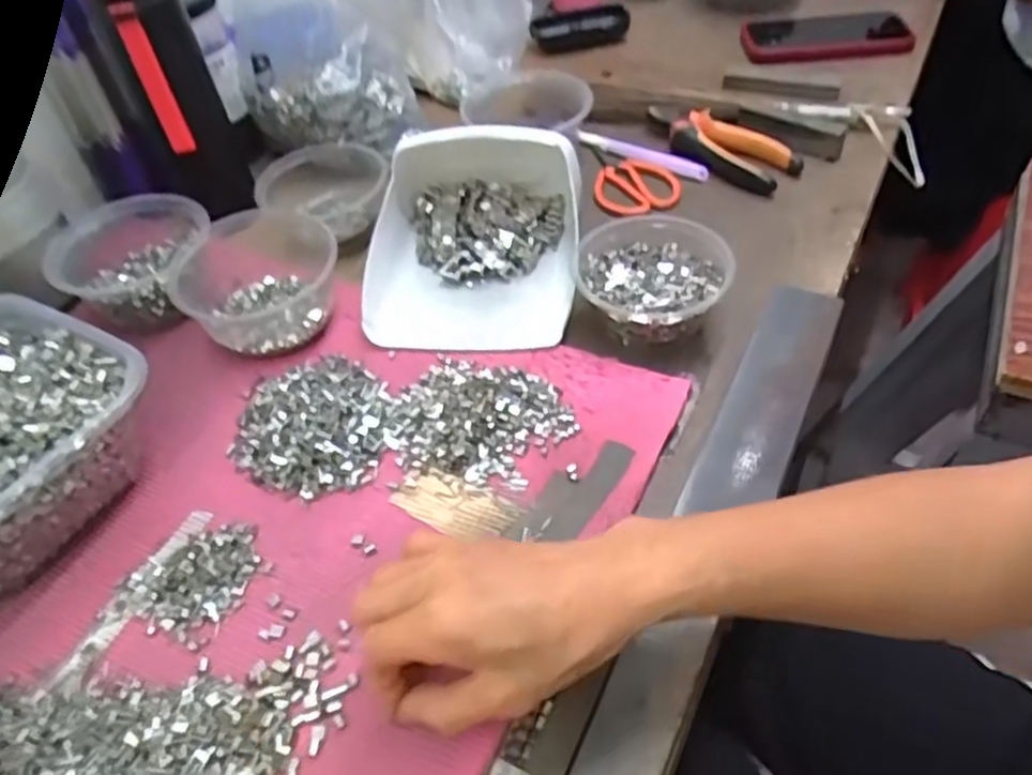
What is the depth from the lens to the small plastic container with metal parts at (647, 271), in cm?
53.6
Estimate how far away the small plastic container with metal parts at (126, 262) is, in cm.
58.0
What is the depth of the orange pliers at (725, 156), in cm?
67.6
